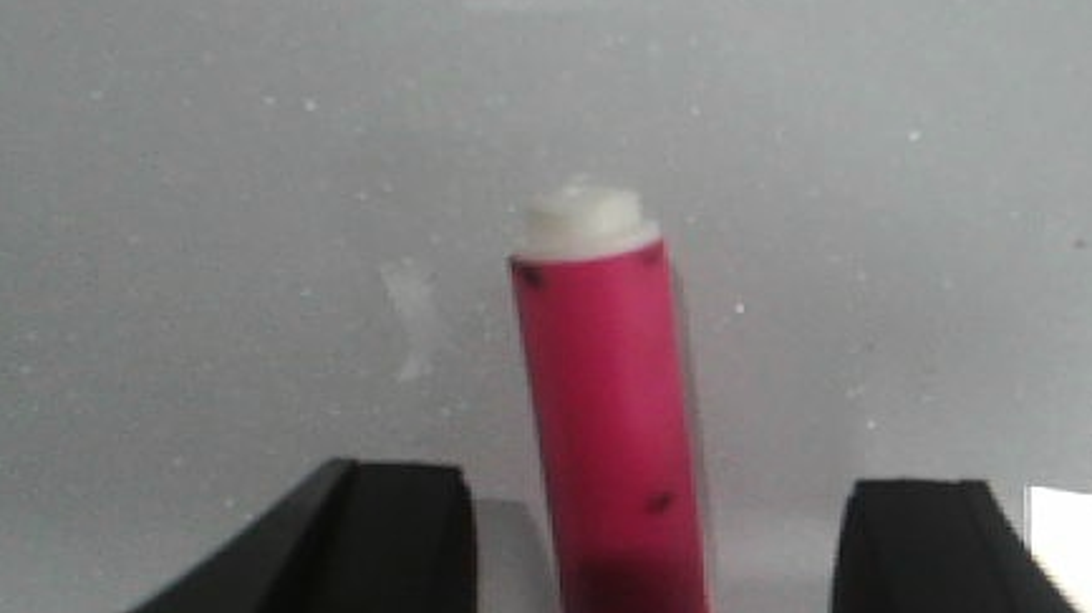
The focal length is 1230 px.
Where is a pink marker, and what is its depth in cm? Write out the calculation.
Position in the image: (593, 283)
Edge pixels: (560, 573), (703, 555)
Size in pixels = sqrt((703 - 560)**2 + (573 - 555)**2) = 144 px
Physical size ~ 1.4 cm
Depth = focal length * physical size / size in pixels = 1230 * 1.4 / 144 = 12.0 cm
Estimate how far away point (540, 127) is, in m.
0.128
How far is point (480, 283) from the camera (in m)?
0.131
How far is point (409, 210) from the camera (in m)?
0.130
